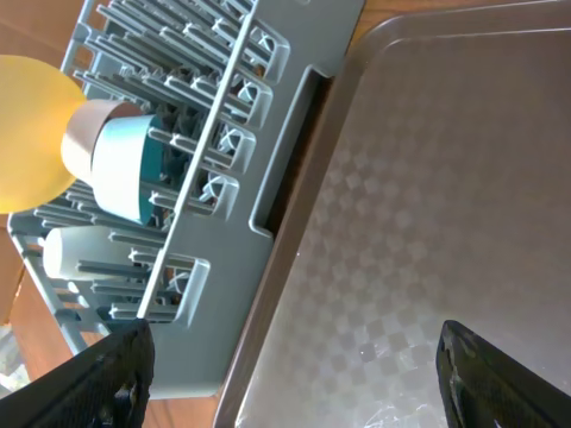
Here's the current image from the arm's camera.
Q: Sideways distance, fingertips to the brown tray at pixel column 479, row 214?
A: 11.7 cm right
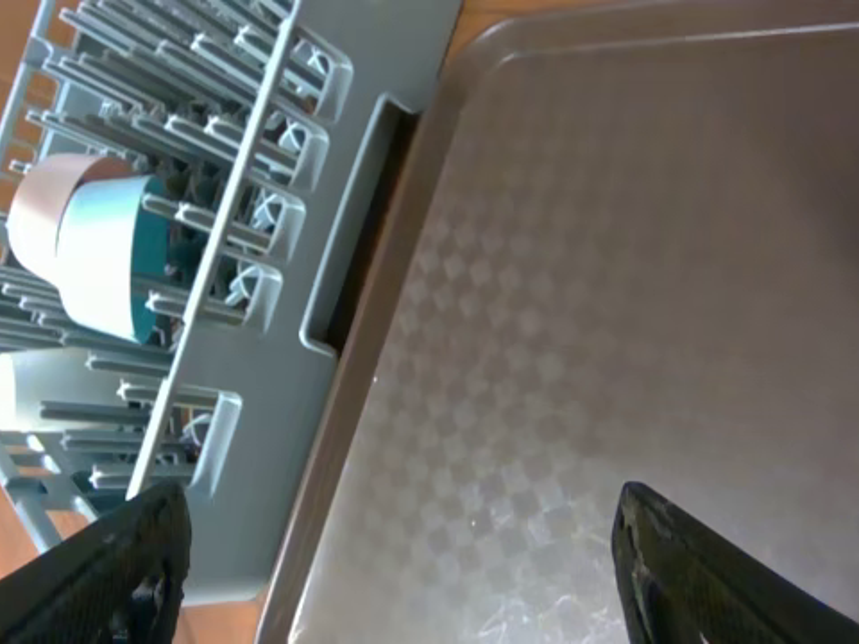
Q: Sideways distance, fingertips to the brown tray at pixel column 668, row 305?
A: 11.1 cm right
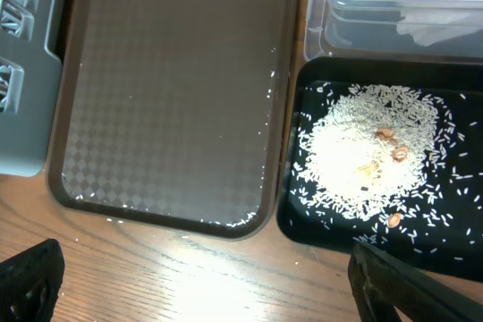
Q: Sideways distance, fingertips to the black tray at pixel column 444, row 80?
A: 23.4 cm right
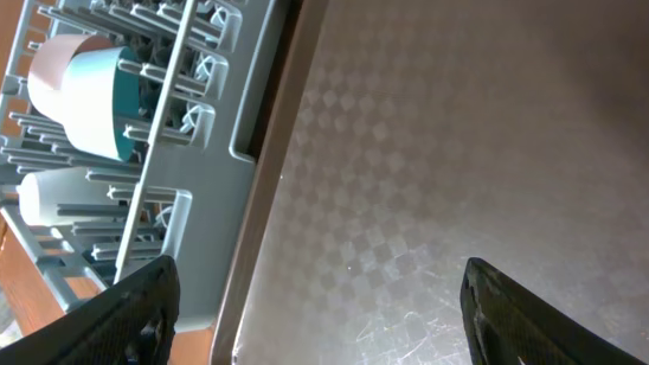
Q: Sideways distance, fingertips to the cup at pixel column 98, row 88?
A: 19.6 cm left
